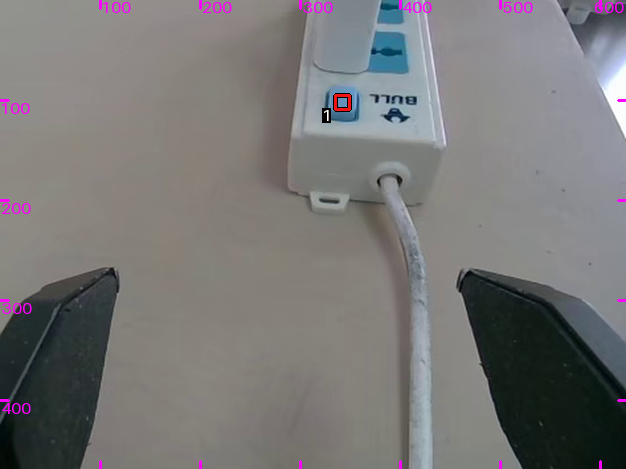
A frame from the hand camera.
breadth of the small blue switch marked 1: 0.012 metres
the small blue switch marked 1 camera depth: 0.196 metres
